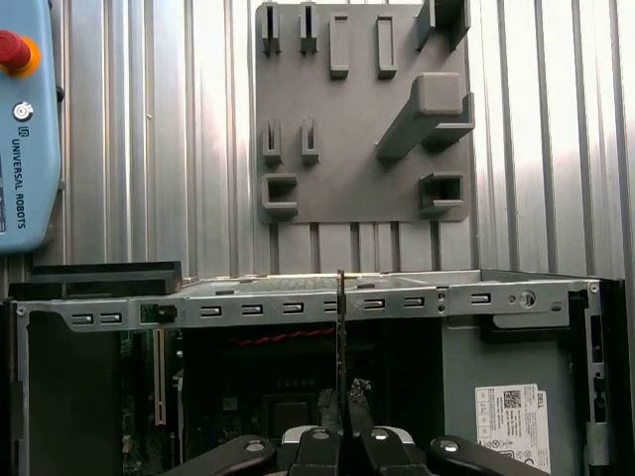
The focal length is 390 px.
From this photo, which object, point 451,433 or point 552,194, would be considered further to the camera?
point 552,194

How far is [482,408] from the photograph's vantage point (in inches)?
8.99

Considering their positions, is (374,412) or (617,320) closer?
(617,320)

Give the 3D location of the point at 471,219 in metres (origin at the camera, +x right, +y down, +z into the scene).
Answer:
(0.154, -0.023, 0.388)

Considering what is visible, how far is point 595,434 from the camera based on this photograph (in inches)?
8.68

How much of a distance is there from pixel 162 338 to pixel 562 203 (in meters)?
0.408

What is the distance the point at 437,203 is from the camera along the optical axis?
0.346 meters

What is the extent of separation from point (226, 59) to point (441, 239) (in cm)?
27.7

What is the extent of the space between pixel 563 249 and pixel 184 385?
14.65 inches

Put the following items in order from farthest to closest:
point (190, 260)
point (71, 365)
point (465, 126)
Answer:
point (190, 260) > point (465, 126) > point (71, 365)

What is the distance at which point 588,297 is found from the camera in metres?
0.223

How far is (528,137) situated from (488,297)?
0.825ft

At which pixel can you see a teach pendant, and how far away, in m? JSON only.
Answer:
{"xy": [25, 149], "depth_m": 0.342}

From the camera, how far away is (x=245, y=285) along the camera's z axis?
28.9cm

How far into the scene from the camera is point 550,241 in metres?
0.389

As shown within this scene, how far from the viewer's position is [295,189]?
0.368m

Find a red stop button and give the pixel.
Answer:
(12, 51)

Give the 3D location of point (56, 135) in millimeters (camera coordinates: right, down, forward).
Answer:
(-233, -97, 348)

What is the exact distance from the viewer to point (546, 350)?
0.754ft
